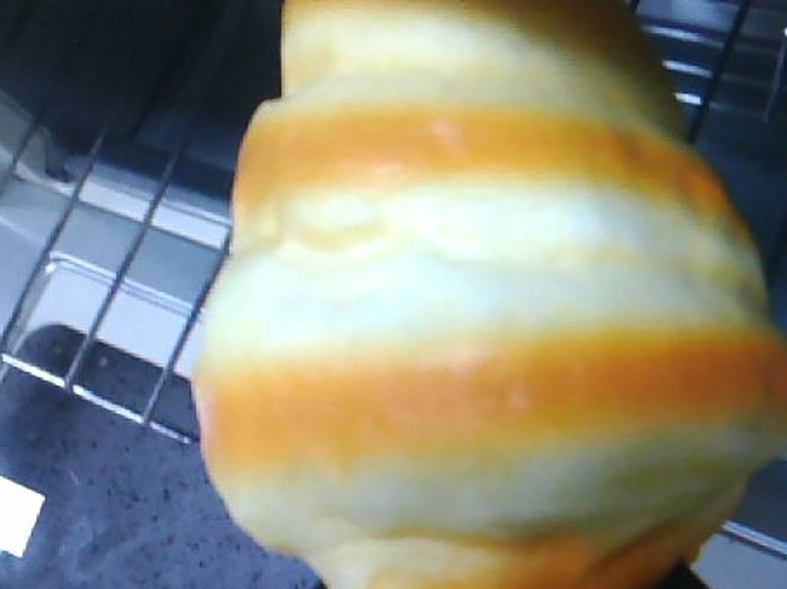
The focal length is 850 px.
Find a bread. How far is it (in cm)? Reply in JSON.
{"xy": [499, 374], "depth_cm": 7.4}
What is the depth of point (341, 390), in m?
0.076
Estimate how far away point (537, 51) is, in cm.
8.6
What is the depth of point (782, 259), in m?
0.206
